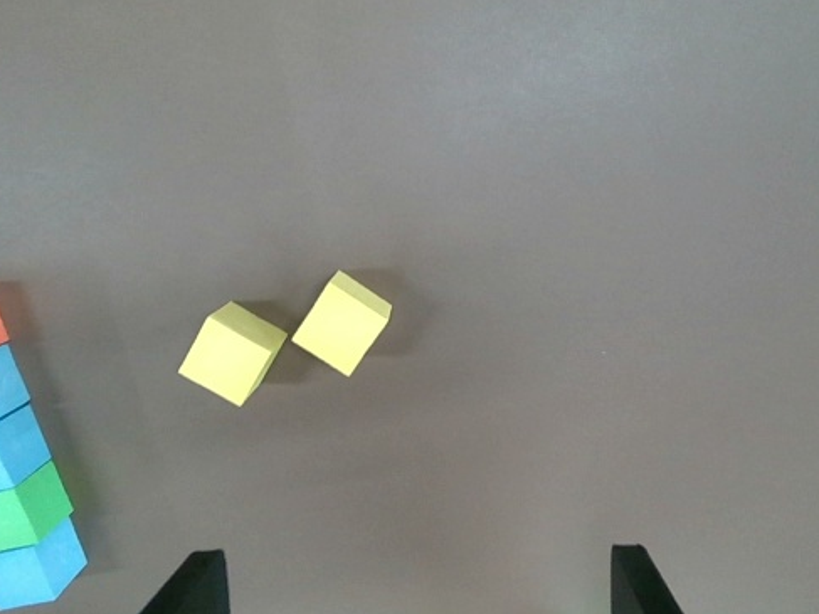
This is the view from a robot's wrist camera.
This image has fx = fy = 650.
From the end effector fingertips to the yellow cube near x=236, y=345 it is 44.3 cm.
